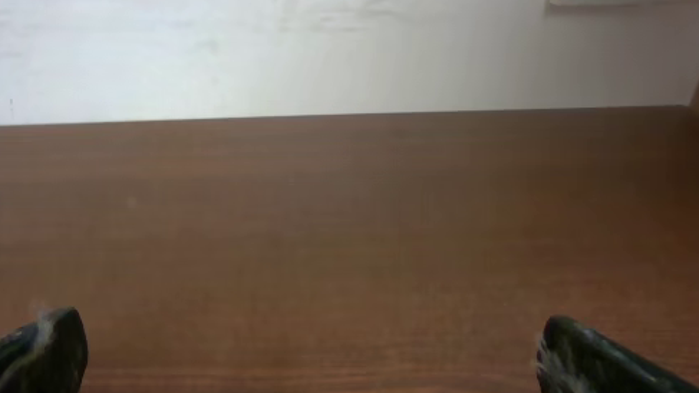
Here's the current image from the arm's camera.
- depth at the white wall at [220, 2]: 530 mm
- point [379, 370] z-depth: 293 mm
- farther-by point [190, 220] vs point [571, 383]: 327 mm
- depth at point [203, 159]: 511 mm
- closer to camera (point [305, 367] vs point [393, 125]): Point [305, 367]
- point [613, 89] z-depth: 658 mm
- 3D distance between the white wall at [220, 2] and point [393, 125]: 262 mm
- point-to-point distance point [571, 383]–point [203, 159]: 475 mm
